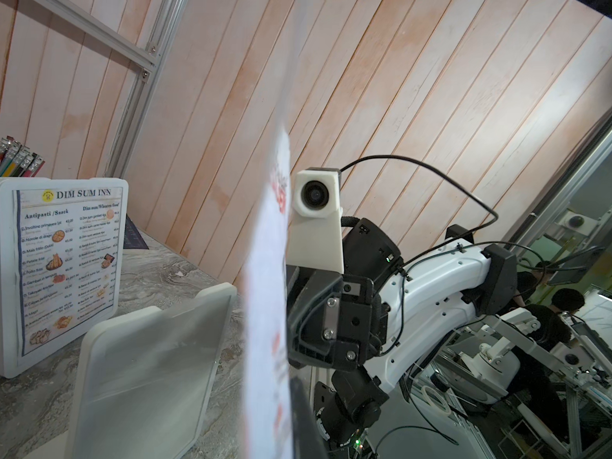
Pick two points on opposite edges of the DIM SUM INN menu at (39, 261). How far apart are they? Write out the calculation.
Actual size ≈ 22.0 cm
Edges: (28, 369), (48, 179)
Size in the image = √((48 - 28)² + (369 - 179)²) = 191 px
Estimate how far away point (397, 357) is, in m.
0.405
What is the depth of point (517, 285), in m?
0.421
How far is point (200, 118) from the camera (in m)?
0.722
